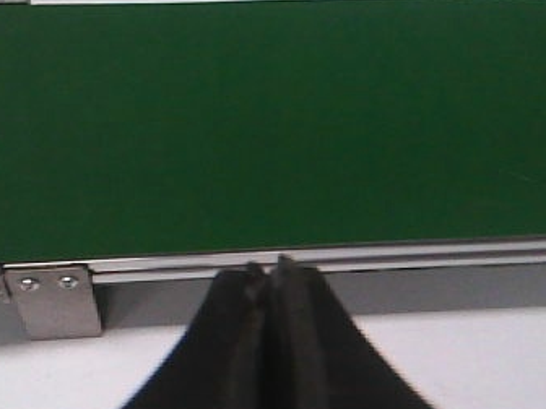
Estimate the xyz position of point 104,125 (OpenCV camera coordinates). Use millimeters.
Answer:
(-77, -36, 365)

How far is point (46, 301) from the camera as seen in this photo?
34.7 centimetres

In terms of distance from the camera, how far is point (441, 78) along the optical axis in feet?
1.29

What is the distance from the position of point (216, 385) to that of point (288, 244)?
254 millimetres

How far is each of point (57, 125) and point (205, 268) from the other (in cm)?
9.6

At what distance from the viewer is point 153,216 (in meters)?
0.34

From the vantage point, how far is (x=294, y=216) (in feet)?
1.14

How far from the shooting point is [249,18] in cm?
40.7

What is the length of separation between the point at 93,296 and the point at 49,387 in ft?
0.18

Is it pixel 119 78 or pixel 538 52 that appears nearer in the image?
pixel 119 78

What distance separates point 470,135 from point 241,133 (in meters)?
0.11

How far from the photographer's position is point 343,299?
406 mm

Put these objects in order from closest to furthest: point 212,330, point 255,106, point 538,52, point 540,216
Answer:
point 212,330 → point 540,216 → point 255,106 → point 538,52

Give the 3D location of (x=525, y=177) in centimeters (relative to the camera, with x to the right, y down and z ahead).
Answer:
(11.5, -1.2, 36.4)

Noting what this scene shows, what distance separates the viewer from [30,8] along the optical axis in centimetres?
40.0

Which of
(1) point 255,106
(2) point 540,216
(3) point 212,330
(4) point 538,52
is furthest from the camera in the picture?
(4) point 538,52

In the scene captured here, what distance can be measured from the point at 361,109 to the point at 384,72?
2.8 cm

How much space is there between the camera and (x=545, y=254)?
356 millimetres

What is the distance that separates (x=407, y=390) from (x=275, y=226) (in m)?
0.26

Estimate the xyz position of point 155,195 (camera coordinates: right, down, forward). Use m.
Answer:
(-0.051, -0.004, 0.346)

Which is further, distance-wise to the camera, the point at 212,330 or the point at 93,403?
the point at 93,403

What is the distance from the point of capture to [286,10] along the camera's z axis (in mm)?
412

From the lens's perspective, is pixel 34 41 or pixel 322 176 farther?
pixel 34 41
